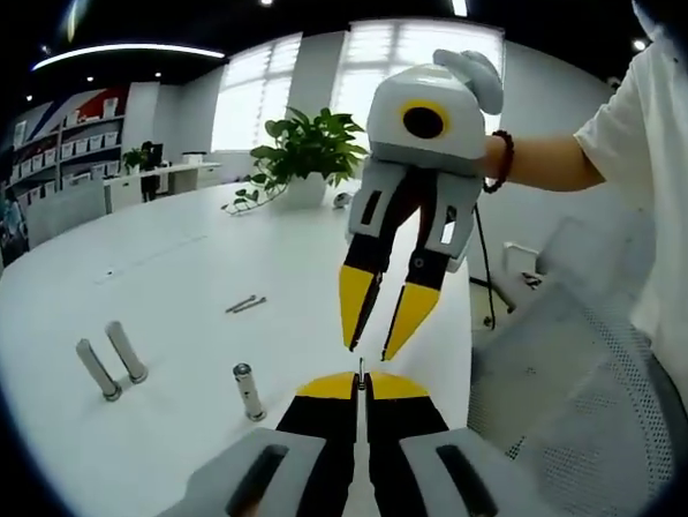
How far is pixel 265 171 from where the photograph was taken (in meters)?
0.731

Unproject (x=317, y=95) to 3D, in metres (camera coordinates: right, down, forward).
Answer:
(-0.327, -1.862, 2.329)

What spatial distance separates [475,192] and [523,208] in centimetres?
226.3

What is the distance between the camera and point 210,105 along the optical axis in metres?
3.235

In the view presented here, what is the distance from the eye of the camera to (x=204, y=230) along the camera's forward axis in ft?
1.773

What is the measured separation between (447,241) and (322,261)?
34.2 cm

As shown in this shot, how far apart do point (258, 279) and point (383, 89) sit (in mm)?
333

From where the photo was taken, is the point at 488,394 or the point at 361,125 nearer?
the point at 488,394

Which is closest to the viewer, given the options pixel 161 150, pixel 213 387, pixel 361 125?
pixel 213 387

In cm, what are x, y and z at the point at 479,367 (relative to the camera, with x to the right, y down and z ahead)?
(16.4, 13.2, 24.1)

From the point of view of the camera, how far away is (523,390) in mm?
166

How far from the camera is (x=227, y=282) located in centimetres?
35.3

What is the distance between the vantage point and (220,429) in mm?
146

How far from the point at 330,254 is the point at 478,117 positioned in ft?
1.356

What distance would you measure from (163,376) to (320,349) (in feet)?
0.591

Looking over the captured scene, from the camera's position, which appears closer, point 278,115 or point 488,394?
point 488,394

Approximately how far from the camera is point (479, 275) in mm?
2107

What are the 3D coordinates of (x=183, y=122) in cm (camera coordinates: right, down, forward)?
(-335.3, -280.7, 366.2)

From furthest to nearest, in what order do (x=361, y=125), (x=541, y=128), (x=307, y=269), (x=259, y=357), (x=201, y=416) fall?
1. (x=361, y=125)
2. (x=541, y=128)
3. (x=307, y=269)
4. (x=259, y=357)
5. (x=201, y=416)

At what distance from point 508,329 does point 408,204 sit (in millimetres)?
208

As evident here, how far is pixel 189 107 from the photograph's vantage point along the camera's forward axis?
3495mm

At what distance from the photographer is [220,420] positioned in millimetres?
154

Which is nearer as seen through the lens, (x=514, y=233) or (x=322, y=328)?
(x=322, y=328)
